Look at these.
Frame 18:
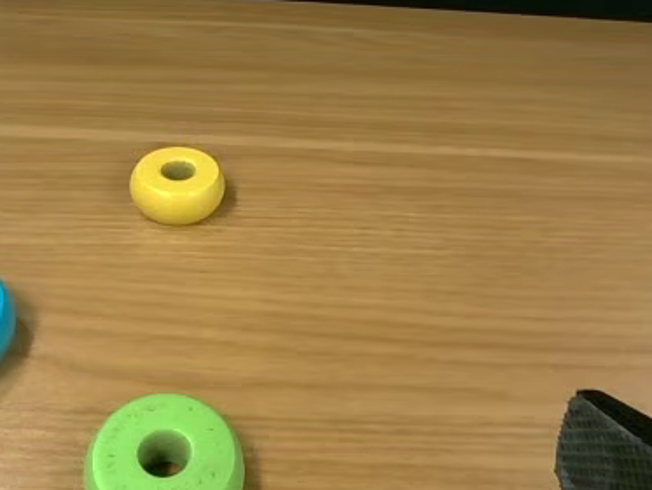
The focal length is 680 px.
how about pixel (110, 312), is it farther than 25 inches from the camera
no

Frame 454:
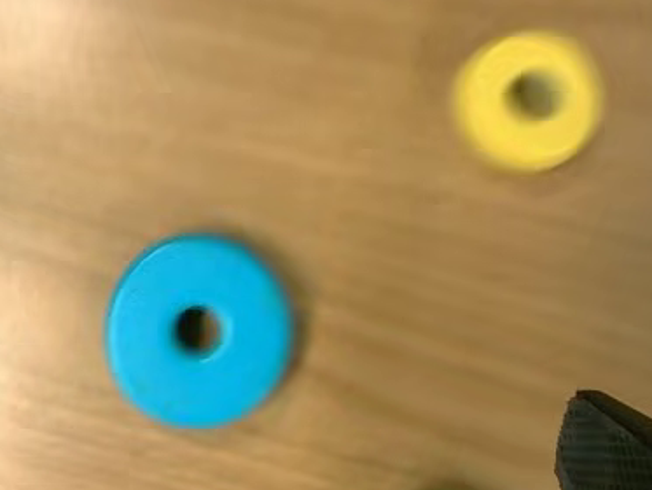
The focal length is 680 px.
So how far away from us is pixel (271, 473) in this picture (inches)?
9.4 inches

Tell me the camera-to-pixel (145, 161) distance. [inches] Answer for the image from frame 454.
9.4 inches

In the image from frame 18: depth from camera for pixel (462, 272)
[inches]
13.8 inches

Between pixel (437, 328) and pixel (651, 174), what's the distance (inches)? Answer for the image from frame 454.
3.8 inches

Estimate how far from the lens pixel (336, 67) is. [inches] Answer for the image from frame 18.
19.7 inches

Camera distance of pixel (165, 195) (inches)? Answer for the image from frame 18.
13.1 inches

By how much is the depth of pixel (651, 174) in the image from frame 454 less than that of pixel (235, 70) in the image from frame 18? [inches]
8.5 inches

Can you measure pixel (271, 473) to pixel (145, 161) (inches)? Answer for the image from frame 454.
4.6 inches

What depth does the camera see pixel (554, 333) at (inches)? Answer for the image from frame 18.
12.9 inches

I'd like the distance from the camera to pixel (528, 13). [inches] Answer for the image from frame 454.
10.2 inches

